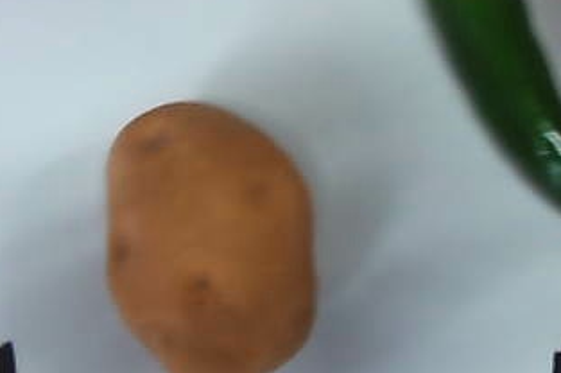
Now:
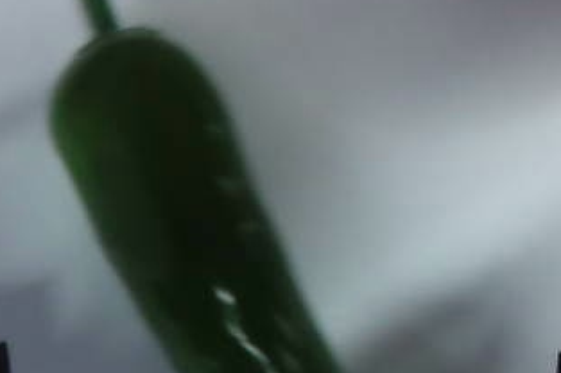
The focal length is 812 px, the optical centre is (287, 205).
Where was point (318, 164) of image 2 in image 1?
[555, 1]
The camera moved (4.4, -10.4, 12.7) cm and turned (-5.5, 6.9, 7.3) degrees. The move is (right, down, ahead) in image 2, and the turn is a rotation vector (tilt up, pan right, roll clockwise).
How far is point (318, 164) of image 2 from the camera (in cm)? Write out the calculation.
In image 1: (555, 1)
Lens distortion: small
Corrected for the turn = (555, 1) rotated by (5.5, -6.9, -7.3) degrees = (424, -103)
Shift in y = -103 - 164 = -267 px
Pixels from centre = -103 - 205 = -308 px
Depth = (focal length · move down - pixels from centre · move ahead) / shift = (812 · (-10.4) - (-308) · 12.7) / (-267) = (-8444.8 - (-3911.6)) / (-267) = -4533.2 / (-267) = 17.0 cm
